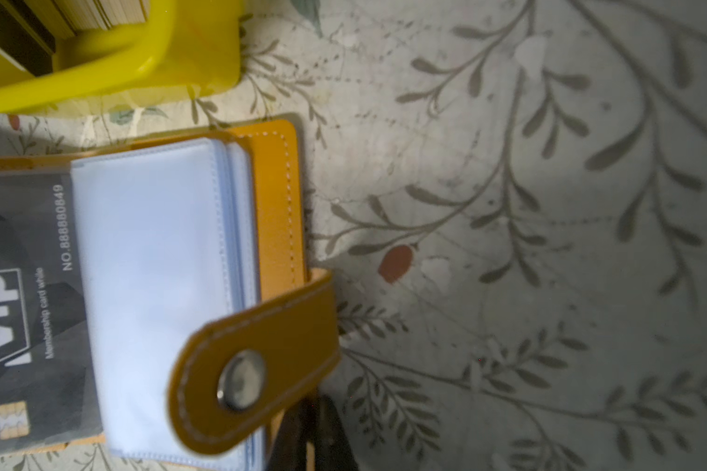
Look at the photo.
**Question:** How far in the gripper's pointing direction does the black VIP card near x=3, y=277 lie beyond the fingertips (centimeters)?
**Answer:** about 2.4 cm

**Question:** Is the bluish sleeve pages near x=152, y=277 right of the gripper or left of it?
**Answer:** left

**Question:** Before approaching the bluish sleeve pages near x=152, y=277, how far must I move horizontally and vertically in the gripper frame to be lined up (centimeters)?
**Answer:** left: 4.9 cm and up: 3.3 cm

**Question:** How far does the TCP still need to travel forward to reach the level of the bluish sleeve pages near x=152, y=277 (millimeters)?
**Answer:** about 20 mm

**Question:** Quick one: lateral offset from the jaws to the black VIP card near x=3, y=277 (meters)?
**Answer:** left: 0.099 m

